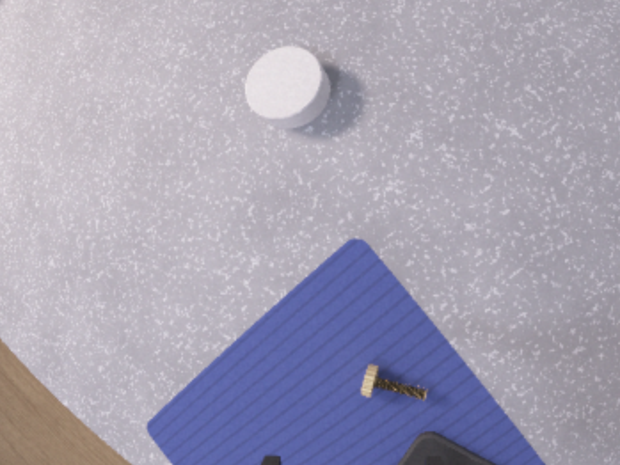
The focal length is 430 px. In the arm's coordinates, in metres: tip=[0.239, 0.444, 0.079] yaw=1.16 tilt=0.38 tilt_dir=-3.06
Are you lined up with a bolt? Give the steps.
Bolt: at (388, 384)
Where the gripper would land: (393, 364)
Gap right in the image ≈ -0.003 m
Gap up in the image ≈ -0.009 m
Image right, in the arm's axes = (cos(yaw), sin(yaw)) = (cos(1.16), sin(1.16)) = (0.399, 0.917)
Image up, in the arm's axes = (-sin(yaw), cos(yaw)) = (-0.917, 0.399)
Move = gap right * image right + gap up * image up = -0.003 * (0.399, 0.917) + (-0.009) * (-0.917, 0.399) = (0.007, -0.006) m
New position = tip + move = (0.239, 0.444) + (0.007, -0.006) = (0.246, 0.438) m
Distance to move = sqrt(0.007^2 + (-0.006)^2) = 0.009 m
Lined up (within 0.02 m)? 0.009 < 0.02, so yes
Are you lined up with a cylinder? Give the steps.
Cylinder: at (288, 87)
Where the gripper would land: (393, 364)
Gap right in the image ≈ -0.062 m
Gap up in the image ≈ 0.166 m
Image right, in the arm's axes = (cos(yaw), sin(yaw)) = (cos(1.16), sin(1.16)) = (0.399, 0.917)
Image up, in the arm's axes = (-sin(yaw), cos(yaw)) = (-0.917, 0.399)
Move = gap right * image right + gap up * image up = -0.062 * (0.399, 0.917) + 0.166 * (-0.917, 0.399) = (-0.177, 0.009) m
New position = tip + move = (0.239, 0.444) + (-0.177, 0.009) = (0.062, 0.453) m
Distance to move = sqrt((-0.177)^2 + 0.009^2) = 0.177 m
Lined up (within 0.02 m)? 0.177 >= 0.02, so no
